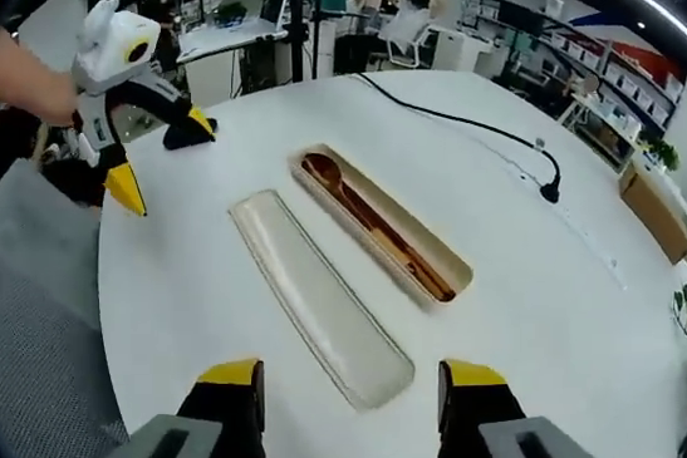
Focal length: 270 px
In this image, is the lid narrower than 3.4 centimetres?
nope

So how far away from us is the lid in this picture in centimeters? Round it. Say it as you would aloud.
twenty-two centimetres

